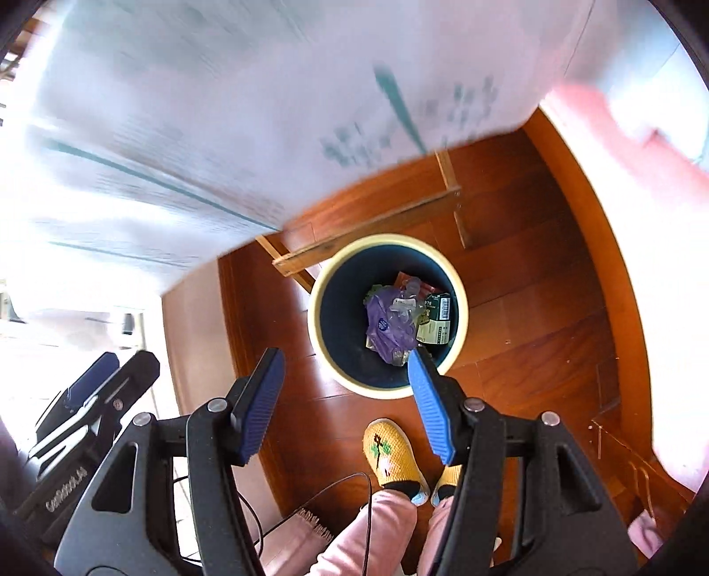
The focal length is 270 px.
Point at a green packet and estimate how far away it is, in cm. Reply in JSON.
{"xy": [434, 328], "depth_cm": 48.6}
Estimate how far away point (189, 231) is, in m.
0.143
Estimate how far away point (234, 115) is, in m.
0.073
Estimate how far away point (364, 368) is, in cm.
46.0
